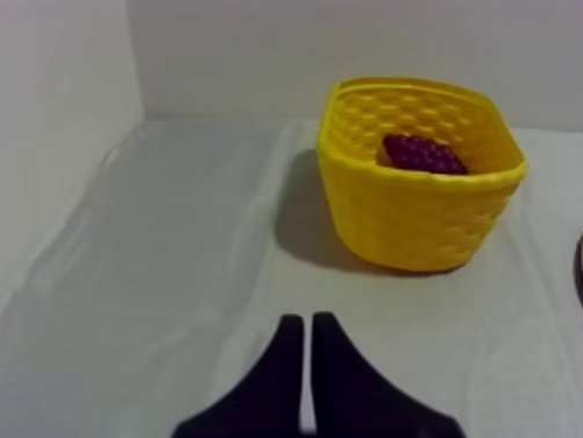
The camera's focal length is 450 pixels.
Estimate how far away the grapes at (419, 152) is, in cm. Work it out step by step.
True size ~ 9.6 cm
Opposite edges: (380, 148), (460, 158)
Size in the image = sqrt((460 - 380)**2 + (158 - 148)**2) = 81 px
Distance = focal length * true size / size in the image = 450 * 9.6 / 81 = 53.3 cm
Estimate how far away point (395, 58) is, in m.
0.631
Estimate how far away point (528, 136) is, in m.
0.597
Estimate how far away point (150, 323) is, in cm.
36.8
